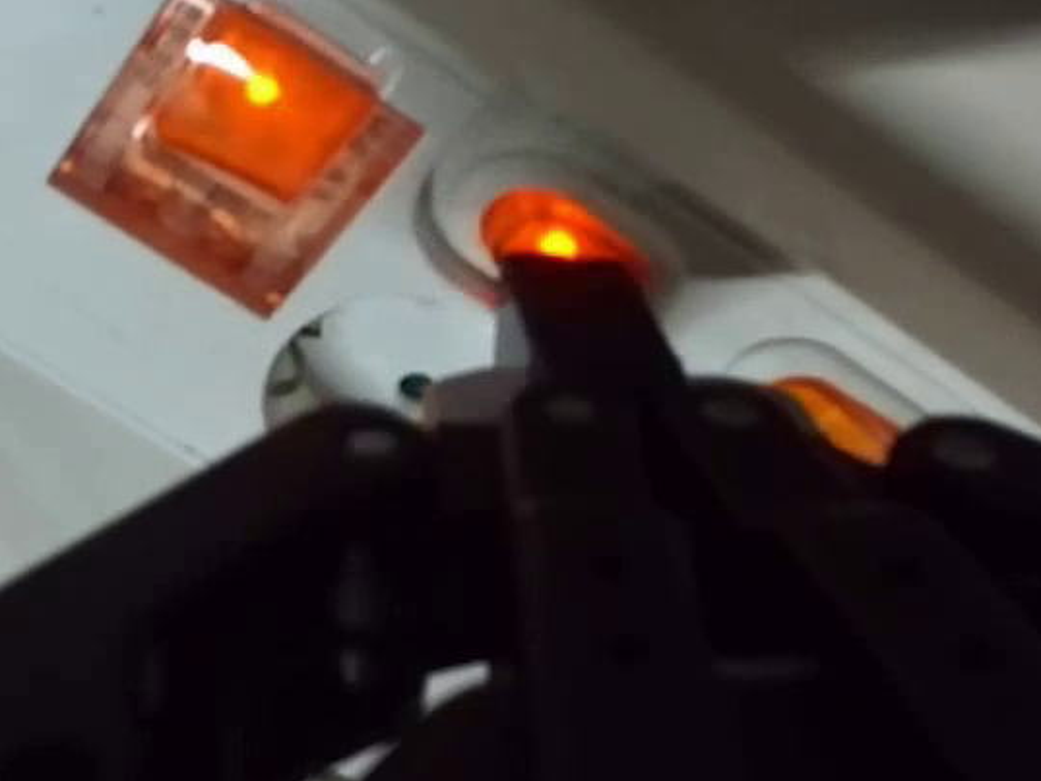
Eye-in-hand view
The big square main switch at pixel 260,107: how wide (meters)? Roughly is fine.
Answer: 0.03 m
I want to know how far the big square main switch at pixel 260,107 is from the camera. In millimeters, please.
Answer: 164 mm
